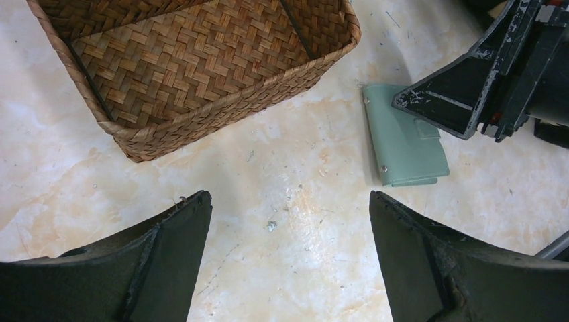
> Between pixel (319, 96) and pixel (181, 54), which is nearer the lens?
Pixel (181, 54).
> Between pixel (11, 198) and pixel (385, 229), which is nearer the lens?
Pixel (385, 229).
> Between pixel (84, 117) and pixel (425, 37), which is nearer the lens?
Pixel (84, 117).
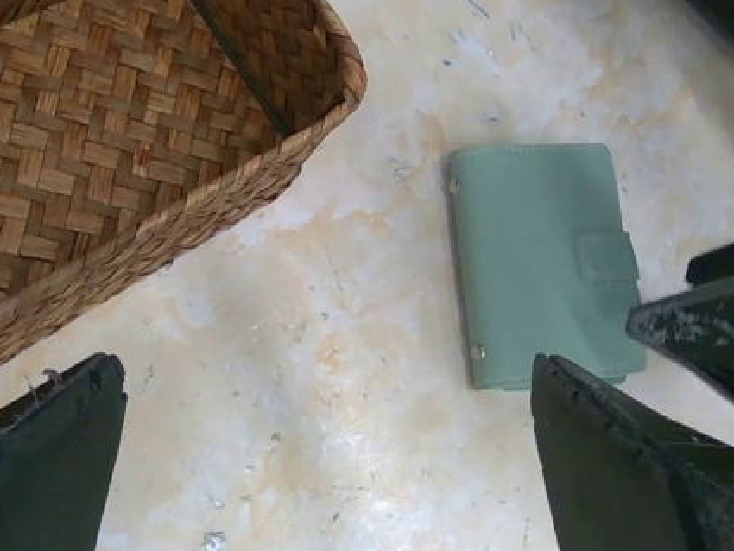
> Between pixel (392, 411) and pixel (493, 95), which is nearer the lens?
Pixel (392, 411).
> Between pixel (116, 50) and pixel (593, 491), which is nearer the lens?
Pixel (593, 491).
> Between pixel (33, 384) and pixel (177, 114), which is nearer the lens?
Pixel (33, 384).
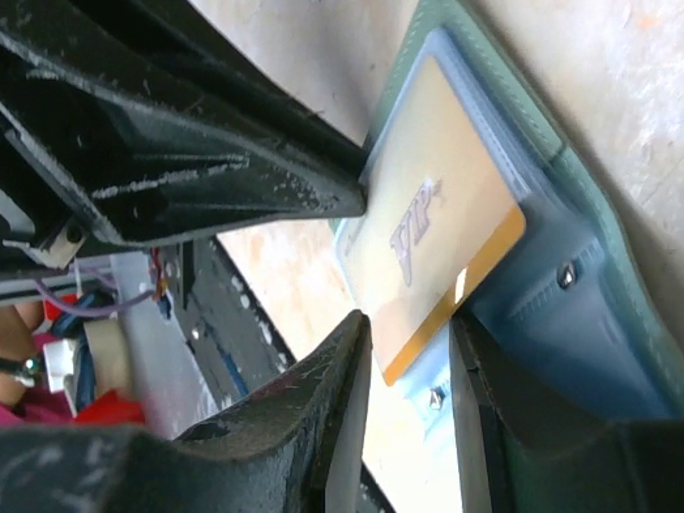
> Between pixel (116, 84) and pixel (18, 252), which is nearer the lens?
Pixel (116, 84).
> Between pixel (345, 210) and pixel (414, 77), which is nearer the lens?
Pixel (414, 77).
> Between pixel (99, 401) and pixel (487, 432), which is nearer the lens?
Pixel (487, 432).
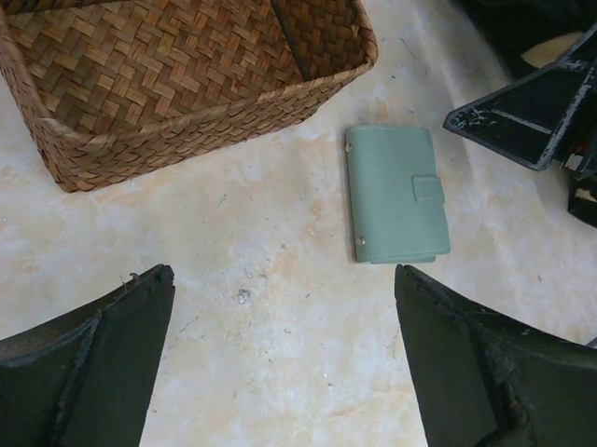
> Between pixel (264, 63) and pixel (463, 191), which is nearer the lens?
Pixel (264, 63).
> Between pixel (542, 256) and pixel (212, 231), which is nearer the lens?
Pixel (212, 231).
